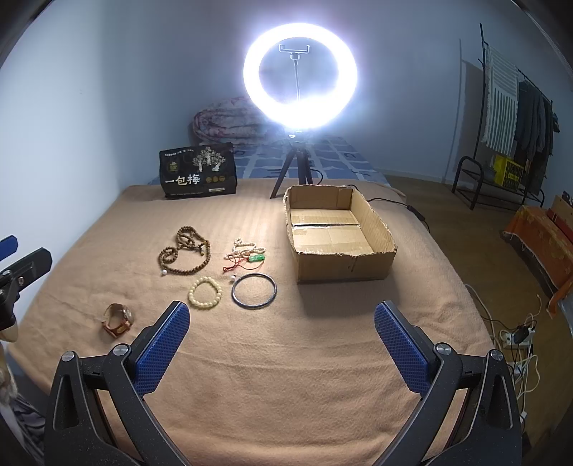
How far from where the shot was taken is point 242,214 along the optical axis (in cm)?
52.5

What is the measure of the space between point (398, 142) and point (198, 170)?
1.703 m

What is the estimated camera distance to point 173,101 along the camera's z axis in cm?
89.3

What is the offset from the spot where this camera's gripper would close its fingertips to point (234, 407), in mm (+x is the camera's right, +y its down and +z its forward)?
(-54, 152, 60)

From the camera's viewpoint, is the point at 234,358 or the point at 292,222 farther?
the point at 292,222

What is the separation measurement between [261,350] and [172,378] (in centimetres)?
12.4

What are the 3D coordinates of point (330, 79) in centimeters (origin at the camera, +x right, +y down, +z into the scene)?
(10.8, -35.2, 38.7)

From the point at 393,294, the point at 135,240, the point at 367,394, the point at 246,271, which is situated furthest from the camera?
the point at 135,240

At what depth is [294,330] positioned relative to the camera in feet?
0.907

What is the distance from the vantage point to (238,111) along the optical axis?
107.5 cm

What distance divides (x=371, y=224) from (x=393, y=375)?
0.953 feet

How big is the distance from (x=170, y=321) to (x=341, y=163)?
97.3 centimetres

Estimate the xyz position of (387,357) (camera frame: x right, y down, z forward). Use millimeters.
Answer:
(136, 154, 231)

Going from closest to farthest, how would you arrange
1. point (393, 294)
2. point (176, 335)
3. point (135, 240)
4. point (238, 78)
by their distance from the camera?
point (176, 335) → point (393, 294) → point (135, 240) → point (238, 78)

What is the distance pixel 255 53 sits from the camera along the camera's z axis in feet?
1.203

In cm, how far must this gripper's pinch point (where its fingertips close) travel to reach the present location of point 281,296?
20.3

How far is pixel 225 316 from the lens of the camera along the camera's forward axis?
294 millimetres

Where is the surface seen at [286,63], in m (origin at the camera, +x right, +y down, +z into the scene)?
(0.010, -0.394, 0.383)

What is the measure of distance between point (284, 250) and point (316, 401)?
10.73 inches

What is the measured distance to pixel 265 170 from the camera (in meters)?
0.836

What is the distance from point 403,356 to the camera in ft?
0.233

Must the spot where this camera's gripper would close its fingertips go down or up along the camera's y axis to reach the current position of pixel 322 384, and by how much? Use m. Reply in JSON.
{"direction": "down", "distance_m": 0.133}

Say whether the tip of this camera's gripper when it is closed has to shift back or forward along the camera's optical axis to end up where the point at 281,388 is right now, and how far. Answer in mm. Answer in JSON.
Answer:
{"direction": "forward", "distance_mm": 81}

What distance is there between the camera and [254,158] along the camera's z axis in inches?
38.15

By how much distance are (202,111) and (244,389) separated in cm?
129.5

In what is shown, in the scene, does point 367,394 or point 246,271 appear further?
point 246,271

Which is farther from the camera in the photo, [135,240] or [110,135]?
[110,135]
